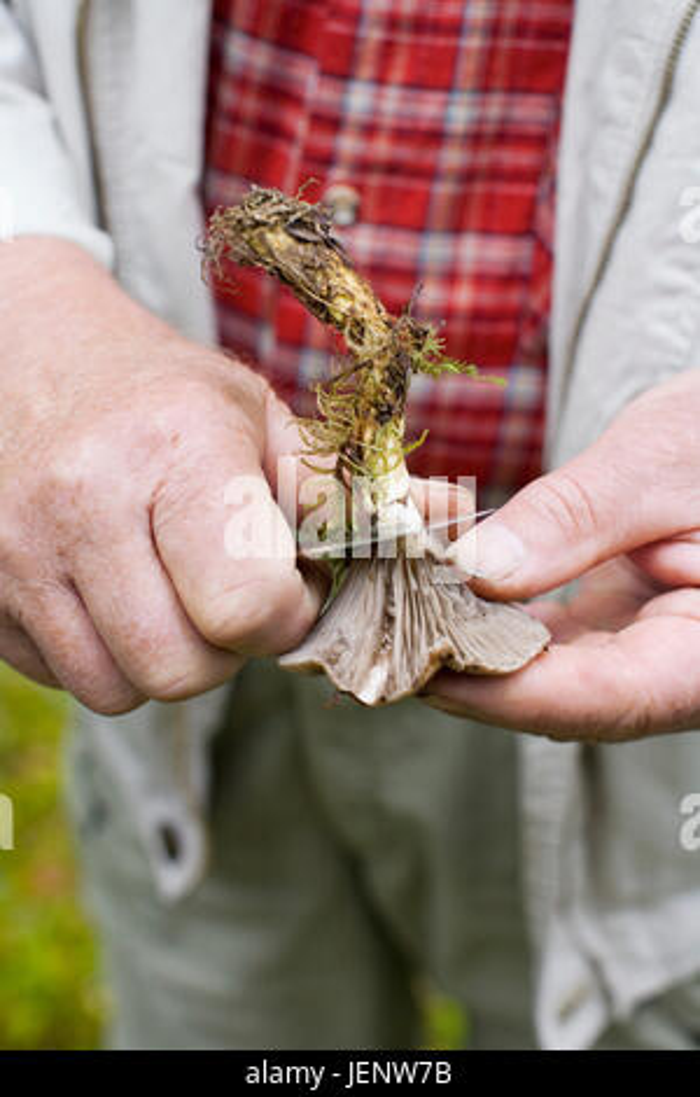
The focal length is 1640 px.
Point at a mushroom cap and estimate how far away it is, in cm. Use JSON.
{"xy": [411, 631], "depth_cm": 38.1}
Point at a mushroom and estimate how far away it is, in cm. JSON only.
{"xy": [372, 463], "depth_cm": 39.0}
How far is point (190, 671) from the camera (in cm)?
37.0
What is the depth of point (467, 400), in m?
0.486
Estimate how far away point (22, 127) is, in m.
0.452
